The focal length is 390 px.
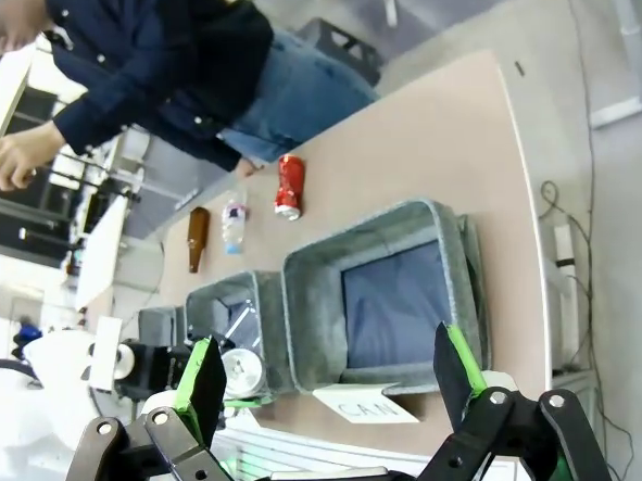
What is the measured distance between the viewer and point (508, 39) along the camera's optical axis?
1514 millimetres

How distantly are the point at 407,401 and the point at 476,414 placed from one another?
465mm

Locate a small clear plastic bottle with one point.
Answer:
(234, 223)

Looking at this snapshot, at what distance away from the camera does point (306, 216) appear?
78.8cm

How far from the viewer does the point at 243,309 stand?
0.863m

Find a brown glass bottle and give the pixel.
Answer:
[197, 238]

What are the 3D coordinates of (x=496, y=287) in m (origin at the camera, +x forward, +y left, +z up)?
(0.468, -0.223, -0.058)

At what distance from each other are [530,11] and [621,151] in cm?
83.3

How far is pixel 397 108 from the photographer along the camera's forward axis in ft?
2.204

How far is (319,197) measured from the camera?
2.532 feet

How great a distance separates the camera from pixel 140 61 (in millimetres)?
623

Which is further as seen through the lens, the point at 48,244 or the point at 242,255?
the point at 48,244

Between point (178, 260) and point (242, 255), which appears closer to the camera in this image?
point (242, 255)

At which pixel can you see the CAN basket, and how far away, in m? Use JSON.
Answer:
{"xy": [314, 307], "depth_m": 0.638}

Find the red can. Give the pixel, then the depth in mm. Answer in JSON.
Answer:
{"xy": [288, 186], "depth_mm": 791}

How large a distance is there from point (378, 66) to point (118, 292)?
7.673ft

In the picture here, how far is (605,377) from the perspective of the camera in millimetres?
976

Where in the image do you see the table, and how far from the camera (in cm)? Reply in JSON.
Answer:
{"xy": [433, 155], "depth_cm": 59.1}

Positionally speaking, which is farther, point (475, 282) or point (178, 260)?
point (178, 260)

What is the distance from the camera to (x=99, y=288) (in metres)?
2.089

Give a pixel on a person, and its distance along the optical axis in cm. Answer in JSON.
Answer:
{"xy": [162, 58], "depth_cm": 62.8}

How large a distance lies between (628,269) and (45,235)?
20.728 ft

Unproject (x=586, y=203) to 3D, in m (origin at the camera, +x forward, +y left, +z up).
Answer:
(1.163, -0.920, 0.134)
